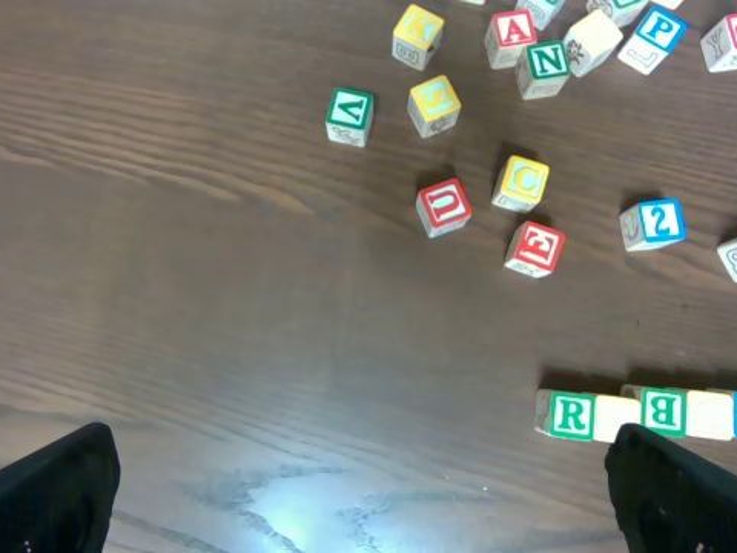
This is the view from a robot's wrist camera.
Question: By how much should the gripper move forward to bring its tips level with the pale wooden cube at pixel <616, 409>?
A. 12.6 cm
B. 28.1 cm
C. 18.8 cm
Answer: C. 18.8 cm

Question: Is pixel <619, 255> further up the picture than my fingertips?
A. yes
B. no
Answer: A. yes

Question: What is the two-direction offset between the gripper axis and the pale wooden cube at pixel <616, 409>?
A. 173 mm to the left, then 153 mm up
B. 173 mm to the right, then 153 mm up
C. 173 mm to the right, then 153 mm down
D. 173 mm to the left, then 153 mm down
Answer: C. 173 mm to the right, then 153 mm down

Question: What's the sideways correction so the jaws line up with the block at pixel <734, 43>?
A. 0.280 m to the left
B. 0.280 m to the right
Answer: B. 0.280 m to the right

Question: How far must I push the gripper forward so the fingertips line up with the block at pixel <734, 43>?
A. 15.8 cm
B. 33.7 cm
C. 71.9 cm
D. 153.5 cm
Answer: B. 33.7 cm

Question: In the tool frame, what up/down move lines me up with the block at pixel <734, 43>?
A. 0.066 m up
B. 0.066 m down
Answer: A. 0.066 m up

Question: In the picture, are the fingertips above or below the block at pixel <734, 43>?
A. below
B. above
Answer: A. below

